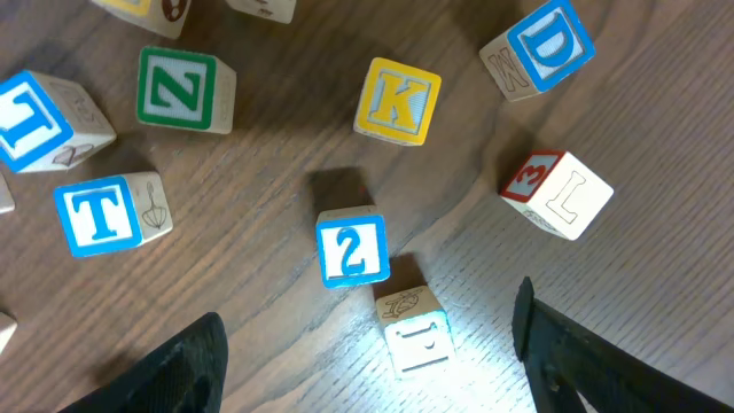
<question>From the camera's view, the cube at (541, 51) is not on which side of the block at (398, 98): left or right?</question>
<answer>left</answer>
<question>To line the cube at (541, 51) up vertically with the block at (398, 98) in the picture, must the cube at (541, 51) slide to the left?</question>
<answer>yes</answer>
